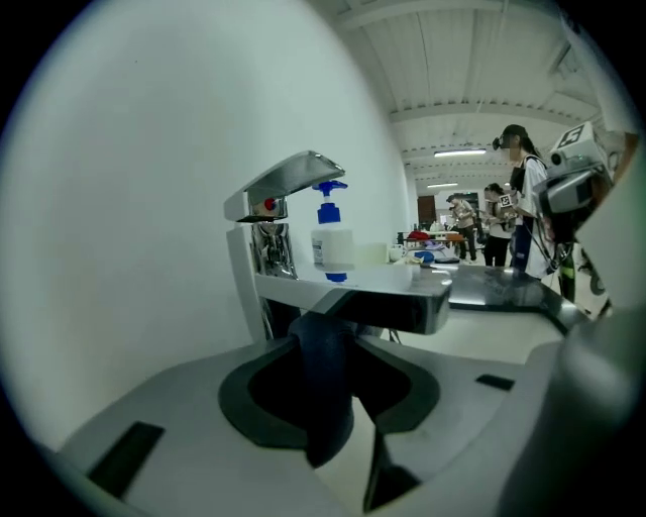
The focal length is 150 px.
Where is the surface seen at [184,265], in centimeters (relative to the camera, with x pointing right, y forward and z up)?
(-14.3, 12.0, -0.6)

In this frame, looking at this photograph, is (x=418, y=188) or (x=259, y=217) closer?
(x=259, y=217)

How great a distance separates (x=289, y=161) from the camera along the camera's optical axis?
0.064 metres

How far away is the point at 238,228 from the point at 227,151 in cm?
13.4

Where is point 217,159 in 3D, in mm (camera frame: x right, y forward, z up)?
(-129, 139, 119)

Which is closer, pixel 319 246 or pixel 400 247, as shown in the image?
pixel 319 246

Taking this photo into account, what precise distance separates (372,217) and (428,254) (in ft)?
1.721

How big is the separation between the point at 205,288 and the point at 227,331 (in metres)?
0.061

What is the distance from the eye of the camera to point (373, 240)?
671mm

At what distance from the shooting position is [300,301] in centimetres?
9.2

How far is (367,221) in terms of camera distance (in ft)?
1.964

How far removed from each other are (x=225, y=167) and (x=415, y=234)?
2660 millimetres

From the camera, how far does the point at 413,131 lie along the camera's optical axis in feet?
7.317

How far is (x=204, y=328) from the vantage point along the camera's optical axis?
0.134 meters

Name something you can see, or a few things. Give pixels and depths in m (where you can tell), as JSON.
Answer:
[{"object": "dark blue cloth", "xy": [326, 404]}, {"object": "chrome sink faucet", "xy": [353, 296], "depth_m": 0.071}]

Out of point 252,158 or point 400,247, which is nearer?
point 252,158

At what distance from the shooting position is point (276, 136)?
208 millimetres

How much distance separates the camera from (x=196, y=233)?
130mm
